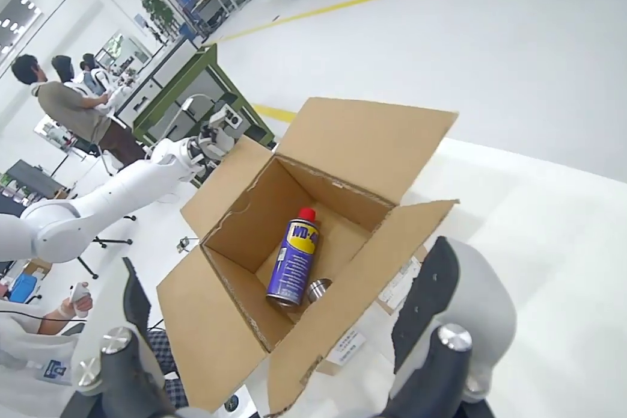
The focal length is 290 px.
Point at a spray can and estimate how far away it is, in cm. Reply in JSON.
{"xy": [293, 263], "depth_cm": 52.8}
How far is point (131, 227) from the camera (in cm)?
289.8
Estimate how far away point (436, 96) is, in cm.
145.9
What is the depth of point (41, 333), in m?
0.909
